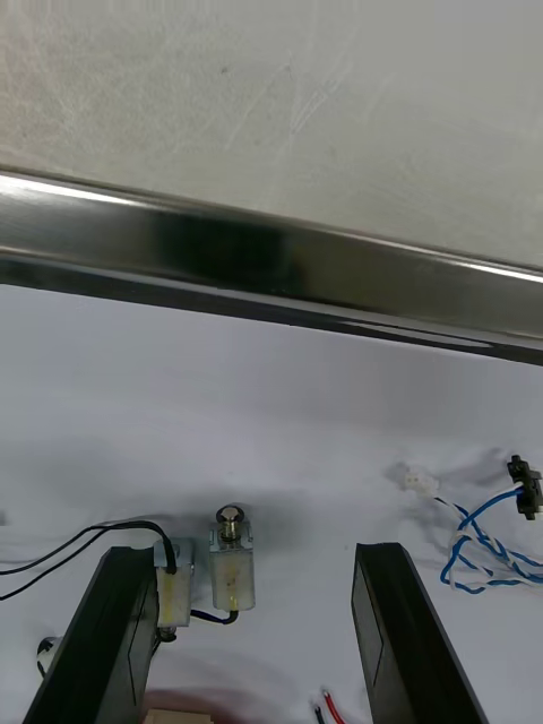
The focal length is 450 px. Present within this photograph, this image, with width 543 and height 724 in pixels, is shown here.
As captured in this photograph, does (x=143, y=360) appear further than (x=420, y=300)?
Yes

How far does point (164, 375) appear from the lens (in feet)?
0.331

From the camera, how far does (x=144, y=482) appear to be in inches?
4.36

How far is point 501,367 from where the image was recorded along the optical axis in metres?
0.109

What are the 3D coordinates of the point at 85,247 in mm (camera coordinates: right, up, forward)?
(-26, 15, 65)

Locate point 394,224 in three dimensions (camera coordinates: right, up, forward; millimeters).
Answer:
(30, 28, 98)

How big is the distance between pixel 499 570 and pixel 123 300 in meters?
0.134

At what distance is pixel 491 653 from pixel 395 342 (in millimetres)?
120

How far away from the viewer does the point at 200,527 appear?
117mm

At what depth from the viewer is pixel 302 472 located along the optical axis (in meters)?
0.115

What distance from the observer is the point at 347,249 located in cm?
6.9

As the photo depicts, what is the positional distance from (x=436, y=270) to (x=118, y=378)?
6.9 centimetres

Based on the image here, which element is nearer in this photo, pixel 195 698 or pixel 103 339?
pixel 103 339

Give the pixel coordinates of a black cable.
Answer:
[170, 553]

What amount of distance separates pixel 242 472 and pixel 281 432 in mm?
15

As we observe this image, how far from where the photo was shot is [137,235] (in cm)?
6.5

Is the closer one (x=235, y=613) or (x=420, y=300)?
(x=420, y=300)

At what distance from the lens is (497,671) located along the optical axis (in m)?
0.149
